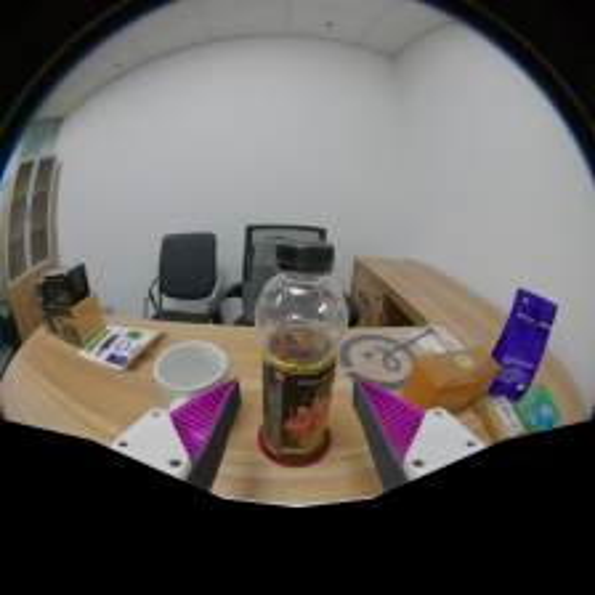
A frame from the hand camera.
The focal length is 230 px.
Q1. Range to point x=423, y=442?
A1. roughly 68 millimetres

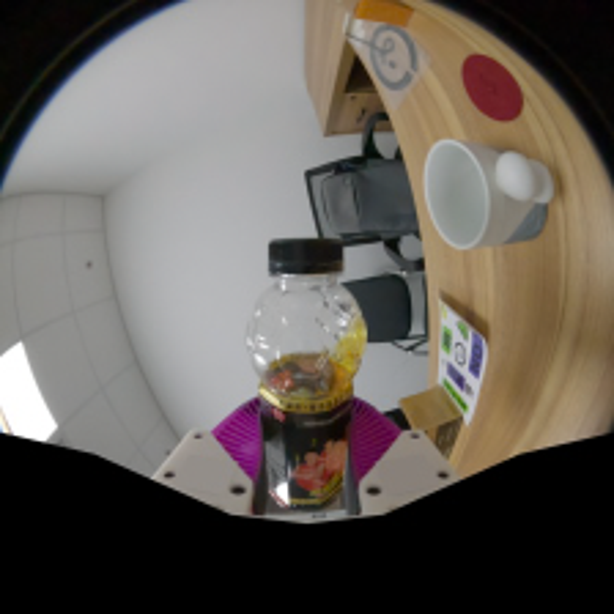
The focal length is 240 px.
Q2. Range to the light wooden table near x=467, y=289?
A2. roughly 279 millimetres

